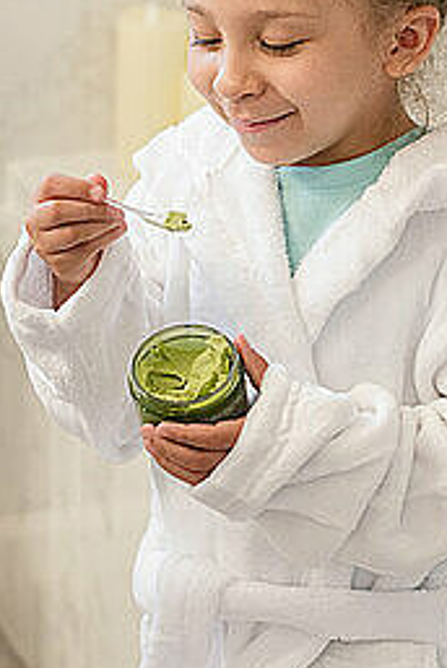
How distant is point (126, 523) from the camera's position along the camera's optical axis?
1.86 meters

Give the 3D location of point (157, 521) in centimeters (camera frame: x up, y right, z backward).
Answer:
(-13, -5, -140)

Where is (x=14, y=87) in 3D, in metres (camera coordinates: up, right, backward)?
(0.27, -0.23, -2.20)

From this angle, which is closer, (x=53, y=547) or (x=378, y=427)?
(x=378, y=427)

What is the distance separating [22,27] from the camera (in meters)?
2.18

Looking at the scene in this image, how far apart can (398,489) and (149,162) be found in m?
0.35

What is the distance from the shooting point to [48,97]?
7.28 ft

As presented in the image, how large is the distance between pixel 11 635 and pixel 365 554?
1175mm

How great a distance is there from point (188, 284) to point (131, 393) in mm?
121

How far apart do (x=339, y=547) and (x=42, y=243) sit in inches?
10.3

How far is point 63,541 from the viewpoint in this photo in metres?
2.09

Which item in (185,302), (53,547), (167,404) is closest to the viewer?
(167,404)

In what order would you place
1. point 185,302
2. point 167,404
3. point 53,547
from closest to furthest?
point 167,404 → point 185,302 → point 53,547

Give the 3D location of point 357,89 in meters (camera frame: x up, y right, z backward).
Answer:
(0.15, 0.08, -1.24)

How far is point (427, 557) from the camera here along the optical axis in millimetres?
1225

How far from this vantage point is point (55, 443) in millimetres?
2048

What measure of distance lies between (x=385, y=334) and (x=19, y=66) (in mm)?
1023

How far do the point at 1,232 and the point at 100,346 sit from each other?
0.87 meters

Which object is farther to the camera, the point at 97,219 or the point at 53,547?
the point at 53,547

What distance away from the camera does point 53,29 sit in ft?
7.20

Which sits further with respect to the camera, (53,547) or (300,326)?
(53,547)

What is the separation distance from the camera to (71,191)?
1219 millimetres

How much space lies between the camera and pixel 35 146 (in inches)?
88.1
